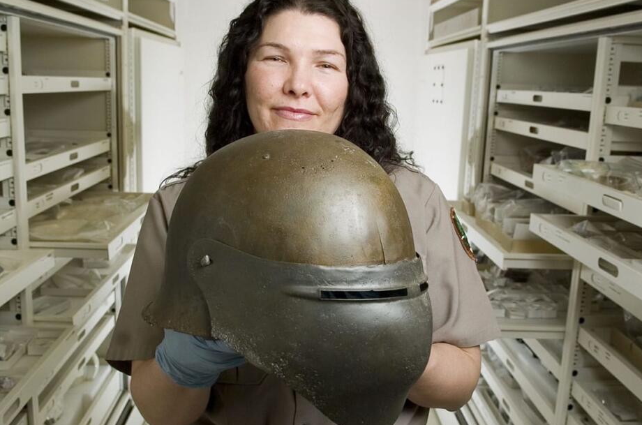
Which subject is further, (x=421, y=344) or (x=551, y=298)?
(x=551, y=298)

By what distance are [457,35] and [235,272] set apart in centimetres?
288

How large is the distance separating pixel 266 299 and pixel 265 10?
26.2 inches

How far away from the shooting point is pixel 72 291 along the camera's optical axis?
2.40 metres

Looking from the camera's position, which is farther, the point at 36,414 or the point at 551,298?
the point at 551,298

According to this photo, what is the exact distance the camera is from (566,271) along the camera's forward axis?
2.61 metres

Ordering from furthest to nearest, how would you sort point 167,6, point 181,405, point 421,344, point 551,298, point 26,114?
point 167,6 → point 26,114 → point 551,298 → point 181,405 → point 421,344

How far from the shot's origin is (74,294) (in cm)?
239

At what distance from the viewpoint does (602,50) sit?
1736mm

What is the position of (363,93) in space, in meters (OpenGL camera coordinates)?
(0.09, 0.26, -1.23)

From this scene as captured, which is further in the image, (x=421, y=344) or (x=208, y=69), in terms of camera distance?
(x=208, y=69)

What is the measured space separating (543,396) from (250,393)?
1.50 m

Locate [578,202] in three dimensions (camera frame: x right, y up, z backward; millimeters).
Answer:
(863, 33, -1949)

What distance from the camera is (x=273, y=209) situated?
65 cm

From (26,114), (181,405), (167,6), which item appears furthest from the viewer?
(167,6)

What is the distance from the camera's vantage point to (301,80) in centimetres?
102

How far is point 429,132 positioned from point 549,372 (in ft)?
5.53

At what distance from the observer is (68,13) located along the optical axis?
212 centimetres

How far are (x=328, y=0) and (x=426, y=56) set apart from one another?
2.83 m

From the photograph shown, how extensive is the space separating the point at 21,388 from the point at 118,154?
1.51m

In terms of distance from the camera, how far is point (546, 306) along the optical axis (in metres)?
2.19

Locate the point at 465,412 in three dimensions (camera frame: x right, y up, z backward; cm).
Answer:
(71, -98, -288)

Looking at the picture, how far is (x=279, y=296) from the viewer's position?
0.64 metres
